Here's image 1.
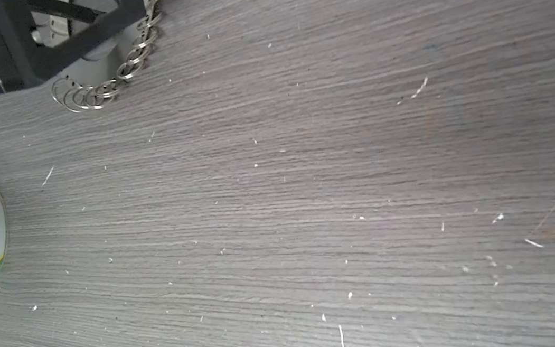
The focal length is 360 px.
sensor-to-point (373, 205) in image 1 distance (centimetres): 18.9
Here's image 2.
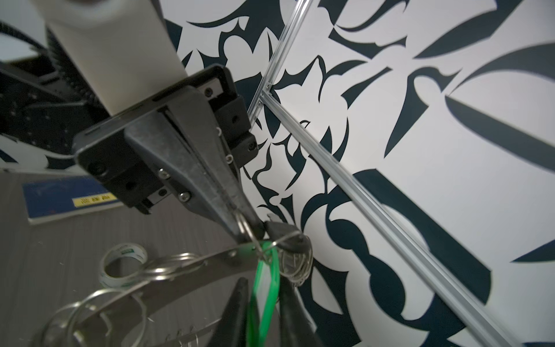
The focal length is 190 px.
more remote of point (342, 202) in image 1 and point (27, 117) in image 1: point (27, 117) in image 1
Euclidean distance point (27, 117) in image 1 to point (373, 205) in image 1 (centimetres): 36.0
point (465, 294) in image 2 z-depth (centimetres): 30.4
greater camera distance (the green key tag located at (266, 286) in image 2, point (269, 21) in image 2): point (269, 21) in image 2
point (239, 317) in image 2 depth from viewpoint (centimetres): 6.7
